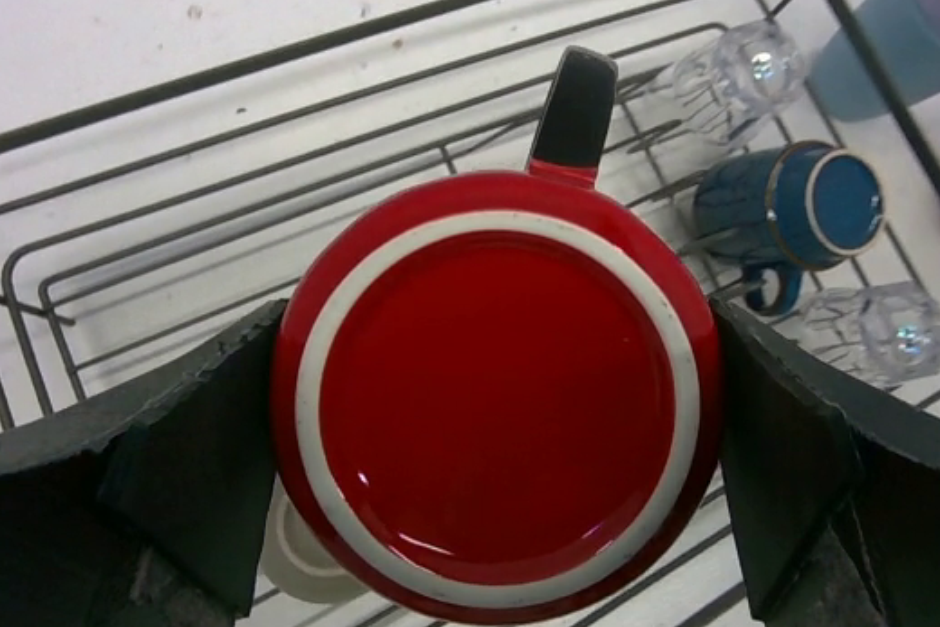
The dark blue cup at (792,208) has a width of 83 mm.
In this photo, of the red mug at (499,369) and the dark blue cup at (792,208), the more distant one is the dark blue cup.
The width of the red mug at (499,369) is 80 mm.
